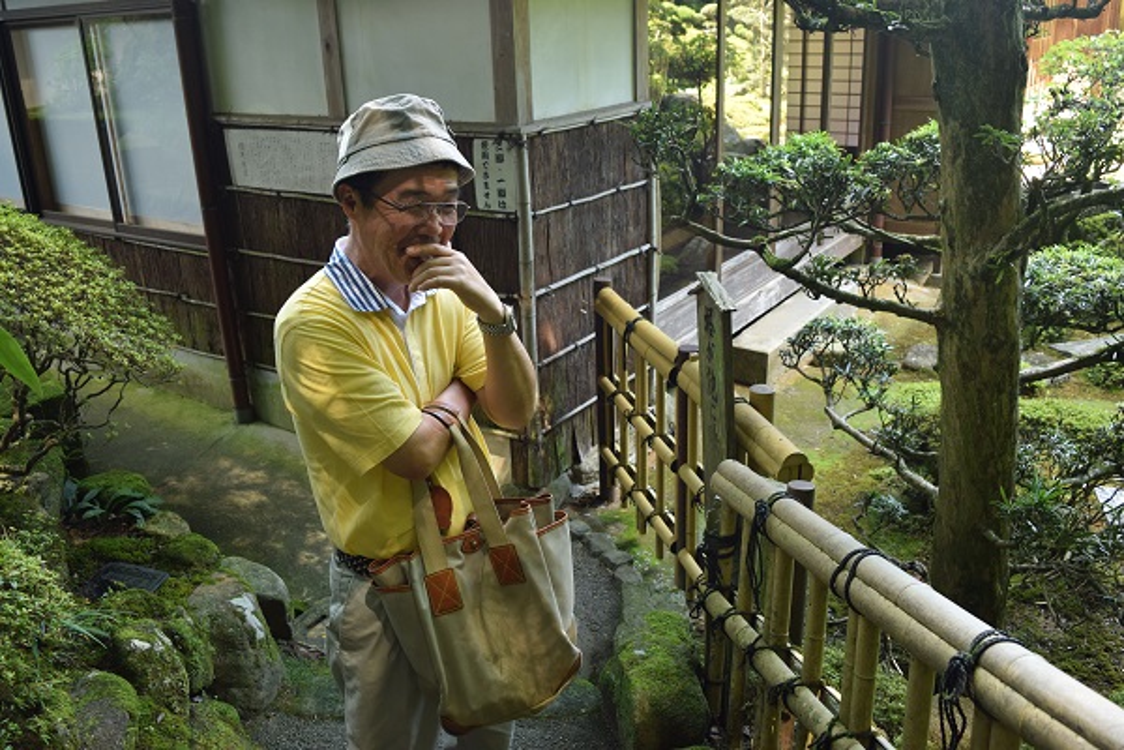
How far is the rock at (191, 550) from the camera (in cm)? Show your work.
Opposite edges: (156, 560), (218, 547)
Real size ≈ 36.3 cm
Size in pixels = √((218 − 156)² + (560 − 547)²) = 63 px
Focal length ≈ 960 px
Distance from the camera = focal length × real size ÷ size in pixels = 960 × 36.3 ÷ 63 = 553.1 cm
